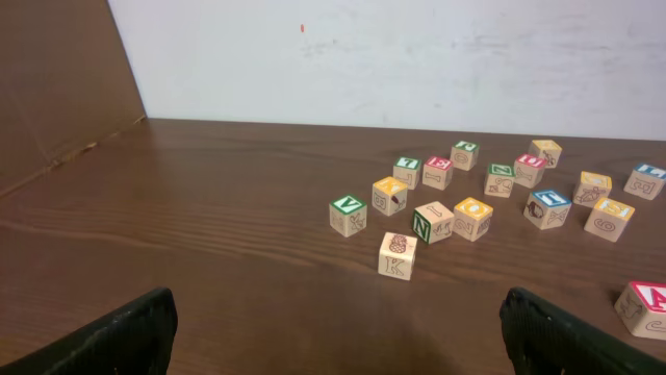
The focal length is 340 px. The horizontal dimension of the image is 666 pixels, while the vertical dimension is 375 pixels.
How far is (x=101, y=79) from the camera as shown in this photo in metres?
0.591

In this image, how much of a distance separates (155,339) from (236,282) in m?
0.239

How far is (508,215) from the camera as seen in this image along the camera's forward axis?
1.277ft

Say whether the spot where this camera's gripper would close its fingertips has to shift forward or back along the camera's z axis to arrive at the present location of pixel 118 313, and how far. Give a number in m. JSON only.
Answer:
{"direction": "back", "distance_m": 0.020}

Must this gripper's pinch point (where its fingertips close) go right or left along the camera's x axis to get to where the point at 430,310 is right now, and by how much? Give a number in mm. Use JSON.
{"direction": "right", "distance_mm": 80}

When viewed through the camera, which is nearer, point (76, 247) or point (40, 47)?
point (76, 247)

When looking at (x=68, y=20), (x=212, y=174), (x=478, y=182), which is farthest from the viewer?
(x=68, y=20)

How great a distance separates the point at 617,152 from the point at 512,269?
0.348 metres

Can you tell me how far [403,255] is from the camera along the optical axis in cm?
29.7

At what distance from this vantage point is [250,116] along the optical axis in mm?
657

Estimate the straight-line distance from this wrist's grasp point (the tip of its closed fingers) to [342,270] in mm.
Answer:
234

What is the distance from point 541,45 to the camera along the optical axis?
1.647 ft

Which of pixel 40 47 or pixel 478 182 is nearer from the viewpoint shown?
pixel 478 182

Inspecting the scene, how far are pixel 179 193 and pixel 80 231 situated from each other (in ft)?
0.378

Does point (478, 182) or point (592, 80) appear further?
point (592, 80)

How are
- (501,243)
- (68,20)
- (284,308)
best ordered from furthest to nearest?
(68,20) → (501,243) → (284,308)

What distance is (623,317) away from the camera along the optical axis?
10.60 inches

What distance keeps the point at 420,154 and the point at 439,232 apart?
0.201 metres

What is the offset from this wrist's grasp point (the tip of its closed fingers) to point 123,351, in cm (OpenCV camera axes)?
(-4.6, 0.2, -2.1)

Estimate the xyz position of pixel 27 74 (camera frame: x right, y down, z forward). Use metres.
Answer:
(-0.439, -0.161, 0.477)

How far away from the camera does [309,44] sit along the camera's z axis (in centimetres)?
56.6

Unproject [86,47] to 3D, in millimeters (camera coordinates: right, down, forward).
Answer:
(-418, -236, 561)

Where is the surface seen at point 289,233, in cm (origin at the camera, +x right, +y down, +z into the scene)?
(-5.0, 5.0, 37.2)

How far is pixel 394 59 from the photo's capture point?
553 millimetres

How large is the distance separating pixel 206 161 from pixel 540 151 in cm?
48.6

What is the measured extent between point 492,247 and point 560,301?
0.076 meters

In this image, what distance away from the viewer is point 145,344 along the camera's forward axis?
0.082 m
